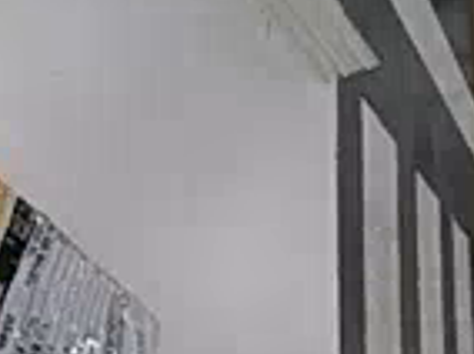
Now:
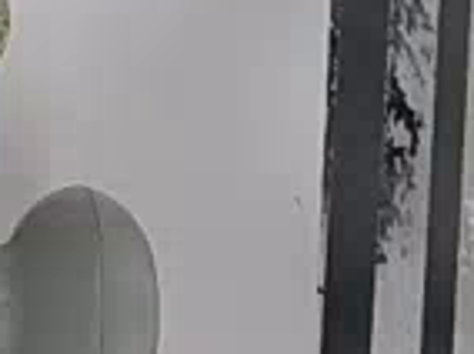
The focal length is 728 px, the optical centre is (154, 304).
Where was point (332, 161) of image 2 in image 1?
hidden
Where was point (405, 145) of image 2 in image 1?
hidden
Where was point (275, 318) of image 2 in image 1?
out of view
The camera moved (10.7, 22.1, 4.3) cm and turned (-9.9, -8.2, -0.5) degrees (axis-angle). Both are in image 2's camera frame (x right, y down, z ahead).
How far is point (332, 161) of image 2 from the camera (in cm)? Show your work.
In image 1: hidden, so can't triangulate
Depth ≈ 209.0 cm
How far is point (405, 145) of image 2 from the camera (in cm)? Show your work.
In image 1: hidden, so can't triangulate
Depth ≈ 247.2 cm
